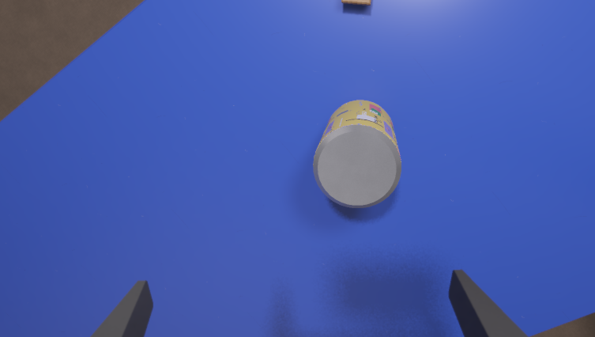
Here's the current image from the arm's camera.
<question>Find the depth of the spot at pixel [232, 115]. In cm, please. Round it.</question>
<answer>46 cm.</answer>
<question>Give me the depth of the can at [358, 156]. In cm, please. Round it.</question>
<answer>32 cm.</answer>
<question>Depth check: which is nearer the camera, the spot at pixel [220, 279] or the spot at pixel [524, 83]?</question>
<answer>The spot at pixel [524, 83].</answer>
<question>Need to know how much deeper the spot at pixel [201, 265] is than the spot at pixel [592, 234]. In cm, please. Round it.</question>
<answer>8 cm.</answer>
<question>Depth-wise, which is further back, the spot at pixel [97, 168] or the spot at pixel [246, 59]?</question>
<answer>The spot at pixel [97, 168].</answer>
